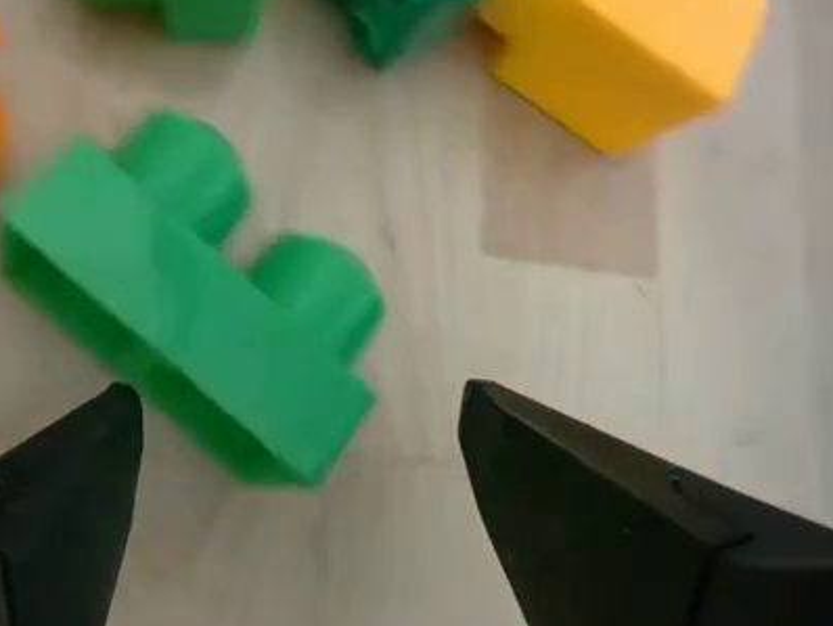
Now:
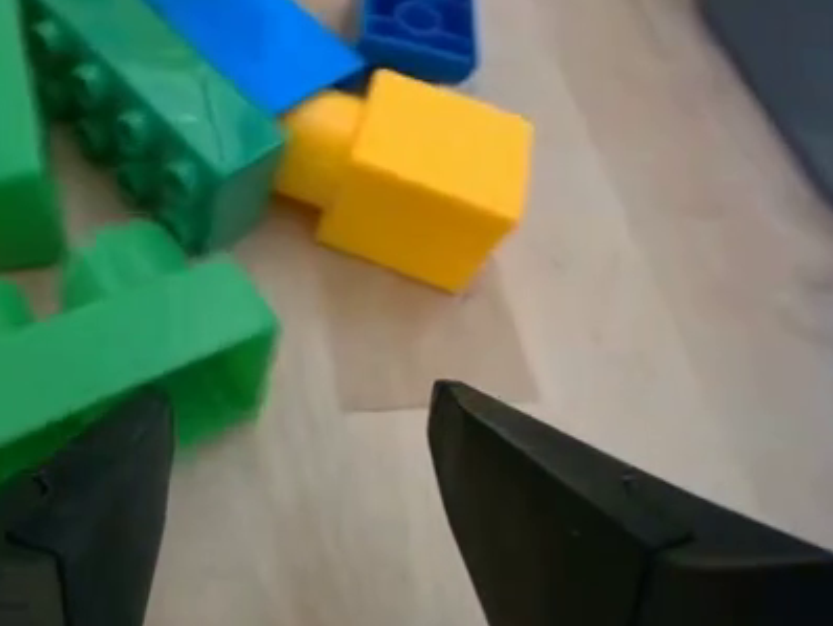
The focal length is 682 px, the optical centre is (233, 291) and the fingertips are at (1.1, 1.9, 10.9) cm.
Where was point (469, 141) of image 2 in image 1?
[704, 4]
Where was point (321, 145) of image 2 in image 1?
out of view
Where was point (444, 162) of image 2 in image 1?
[671, 22]
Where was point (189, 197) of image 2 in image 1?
[403, 3]
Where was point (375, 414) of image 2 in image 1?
[510, 262]
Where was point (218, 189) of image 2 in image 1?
[436, 2]
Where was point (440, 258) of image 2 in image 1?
[613, 121]
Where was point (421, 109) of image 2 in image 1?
out of view
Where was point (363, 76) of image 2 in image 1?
out of view
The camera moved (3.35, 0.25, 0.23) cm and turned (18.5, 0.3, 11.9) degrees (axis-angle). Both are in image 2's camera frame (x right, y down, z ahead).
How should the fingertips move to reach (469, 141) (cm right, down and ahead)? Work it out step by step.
In image 1: (704, 4)
Lens distortion: small
Corrected for the turn = (704, 4) rotated by (-18.5, -0.3, -11.9) degrees = (614, 159)
Disparity in x = 614 - 469 = 145 px
Pixels from centre = 614 - 233 = 381 px
Depth = (focal length * move right - pixels from centre * move ahead) / disparity = (682 * 3.35 - 381 * 0.23) / 145 = (2284.7 - 87.63) / 145 = 2197.07 / 145 = 15.2 cm
Right of the camera = (x - centre x) * depth / focal length = (469 - 233) * 15.2 / 682 = 5.3 cm
Down from the camera = (y - centre y) * depth / focal length = (141 - 291) * 15.2 / 682 = -3.3 cm
Offset = (right, down, depth) - fingertips = (5.3, -3.3, 15.2) - (1.1, 1.9, 10.9) = (4.2, -5.2, 4.3) cm
Between the fingers? no
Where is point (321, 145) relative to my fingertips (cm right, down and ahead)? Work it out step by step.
In image 1: out of view, so can't triangulate
Estimated depth ≈ 15.0 cm
Right of the camera = (x - centre x) * depth / focal length = (321 - 233) * 15.0 / 682 = 1.9 cm
Down from the camera = (y - centre y) * depth / focal length = (145 - 291) * 15.0 / 682 = -3.2 cm
Offset = (right, down, depth) - fingertips = (1.9, -3.2, 15.0) - (1.1, 1.9, 10.9) = (0.8, -5.1, 4.1) cm
Between the fingers? no
